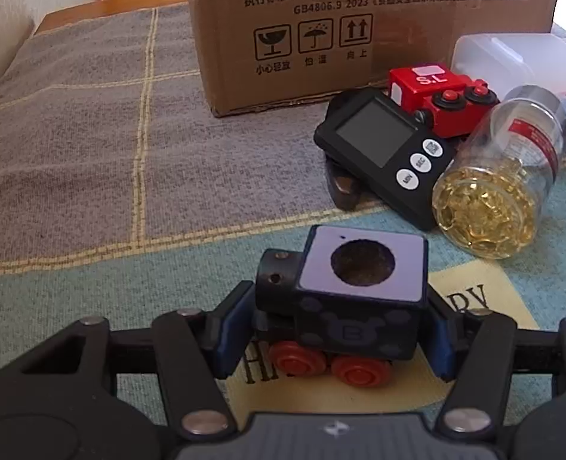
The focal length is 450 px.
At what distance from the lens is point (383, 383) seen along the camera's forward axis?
146 mm

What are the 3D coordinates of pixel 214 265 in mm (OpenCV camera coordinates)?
(-29, 15, 186)

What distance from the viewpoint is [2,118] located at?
0.852ft

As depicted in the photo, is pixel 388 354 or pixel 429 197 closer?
pixel 388 354

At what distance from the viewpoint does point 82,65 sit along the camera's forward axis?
0.983 ft

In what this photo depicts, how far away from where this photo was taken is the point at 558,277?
6.62 inches

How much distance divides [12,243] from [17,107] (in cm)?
13.0

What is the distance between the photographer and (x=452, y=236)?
7.11 inches

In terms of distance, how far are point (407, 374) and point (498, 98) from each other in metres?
0.17

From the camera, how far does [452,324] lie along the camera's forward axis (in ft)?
0.34

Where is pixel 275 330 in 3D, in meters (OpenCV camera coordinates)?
(-0.003, 0.029, 0.127)

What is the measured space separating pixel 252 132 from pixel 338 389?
15.2 cm

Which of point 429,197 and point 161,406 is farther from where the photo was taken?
point 429,197

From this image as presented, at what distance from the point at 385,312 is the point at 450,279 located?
0.08 m

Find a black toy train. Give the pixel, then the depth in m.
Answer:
(353, 298), 0.110 m

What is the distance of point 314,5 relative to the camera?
21.3 centimetres

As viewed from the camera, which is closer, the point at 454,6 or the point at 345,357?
the point at 345,357

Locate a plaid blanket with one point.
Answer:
[73, 143]

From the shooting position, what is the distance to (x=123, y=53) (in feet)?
1.01
